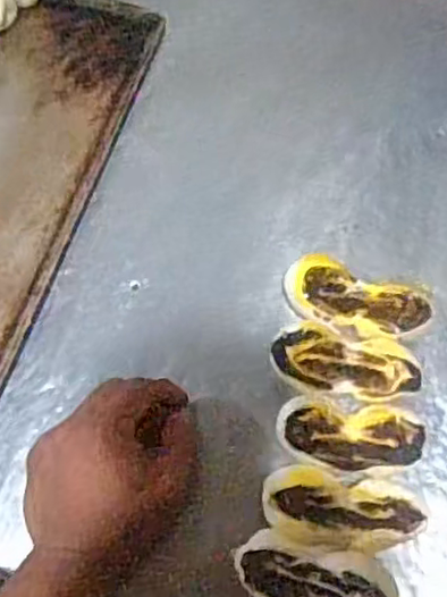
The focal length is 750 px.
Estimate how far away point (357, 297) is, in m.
0.512
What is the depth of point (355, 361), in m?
0.502
